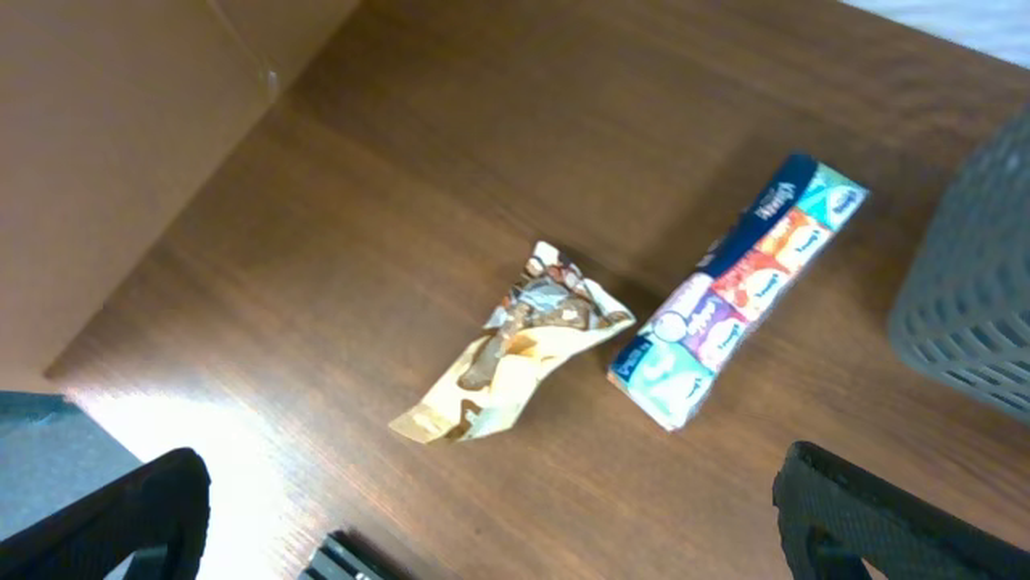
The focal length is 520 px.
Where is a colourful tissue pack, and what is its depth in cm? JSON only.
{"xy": [670, 361], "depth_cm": 41.4}
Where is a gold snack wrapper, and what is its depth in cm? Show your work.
Pixel: (556, 316)
Edges: (457, 440), (588, 279)
Span in the image = sqrt((588 - 457)^2 + (440 - 279)^2) = 208 px
Actual span ≈ 17.4 cm
Depth = focal length * actual span / span in the image = 520 * 17.4 / 208 = 43.5 cm
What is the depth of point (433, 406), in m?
0.453
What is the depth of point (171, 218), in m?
0.570
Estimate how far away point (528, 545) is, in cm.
43.9
